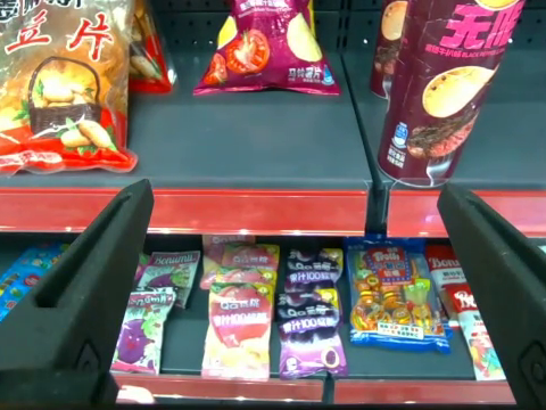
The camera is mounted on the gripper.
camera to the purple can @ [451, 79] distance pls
Roughly 0.249 m.
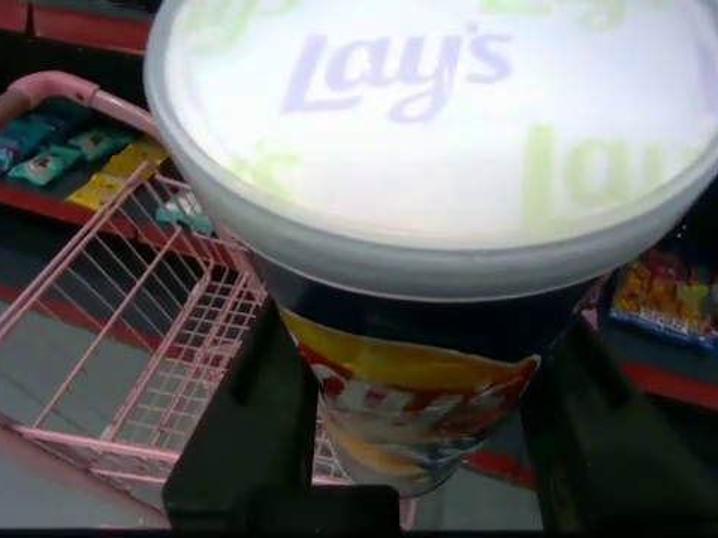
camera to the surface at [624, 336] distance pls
Roughly 0.791 m.
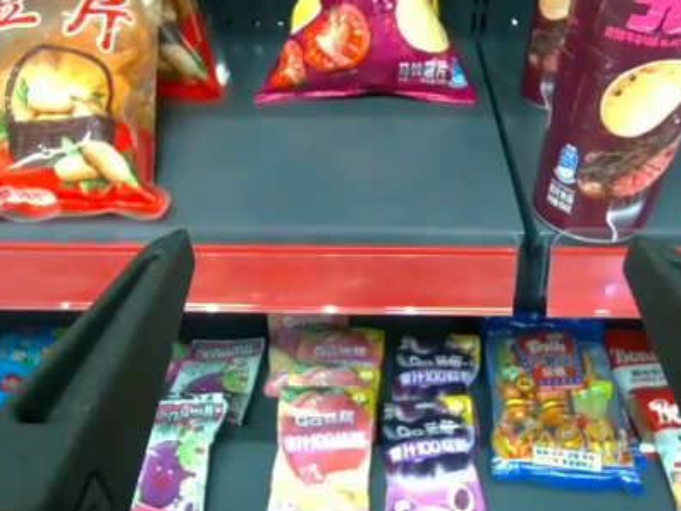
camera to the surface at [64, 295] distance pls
Roughly 0.335 m.
